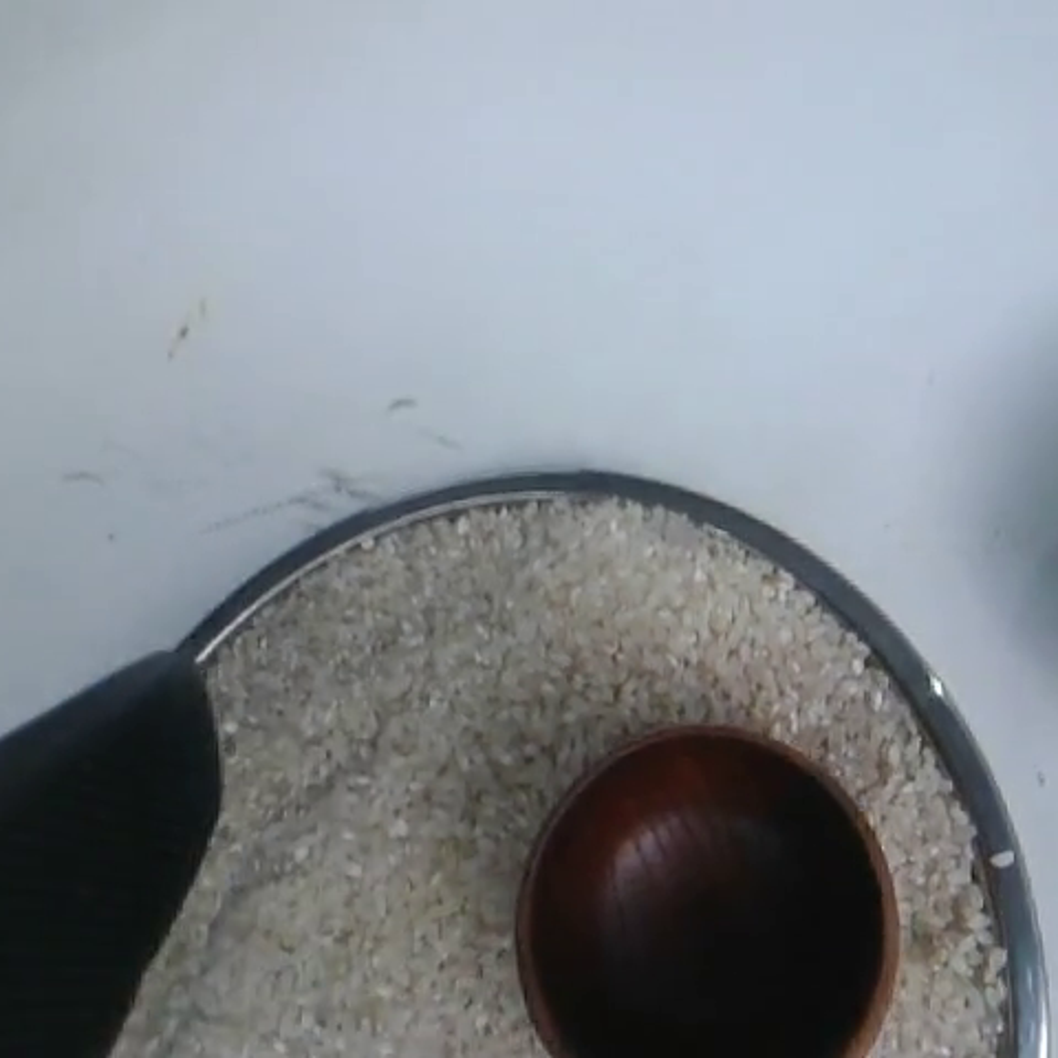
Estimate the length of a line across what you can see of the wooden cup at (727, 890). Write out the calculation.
Actual span ≈ 7.4 cm
Edge pixels: (521, 890), (893, 890)
Span in the image = 893 − 521 = 372 px
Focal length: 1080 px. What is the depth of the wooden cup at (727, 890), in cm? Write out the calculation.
Depth = focal length × actual span / span in the image = 1080 × 7.4 / 372 = 21.5 cm
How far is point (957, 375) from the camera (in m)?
0.32
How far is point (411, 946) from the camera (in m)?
0.25
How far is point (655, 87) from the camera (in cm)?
37.5
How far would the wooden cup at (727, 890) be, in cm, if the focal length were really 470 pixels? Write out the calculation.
Depth = focal length × actual span / span in the image = 470 × 7.4 / 372 = 9.3 cm
